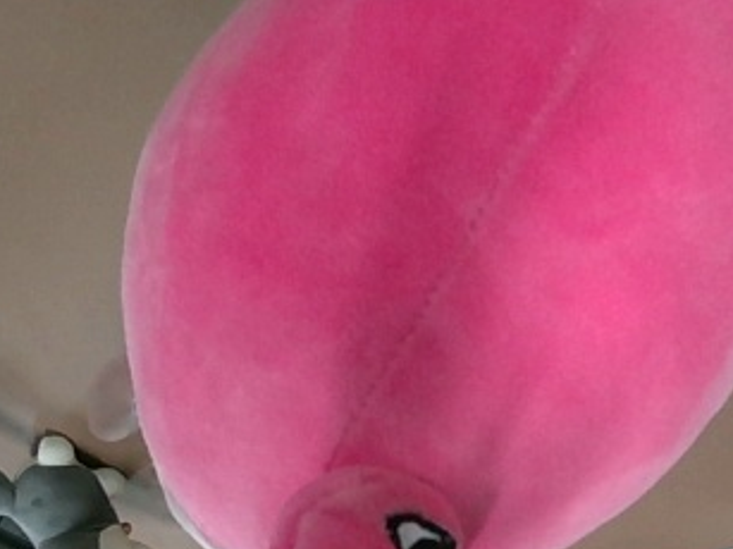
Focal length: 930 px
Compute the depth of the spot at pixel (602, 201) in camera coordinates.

Approximately 16.9 cm.

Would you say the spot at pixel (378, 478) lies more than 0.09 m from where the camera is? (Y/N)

Y.

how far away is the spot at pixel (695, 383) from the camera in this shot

Approximately 17.5 cm.

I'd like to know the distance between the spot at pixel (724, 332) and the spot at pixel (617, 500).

Approximately 3.9 cm.

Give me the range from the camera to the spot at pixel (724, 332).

Approximately 17.7 cm.

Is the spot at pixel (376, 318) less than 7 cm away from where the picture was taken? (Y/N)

N.

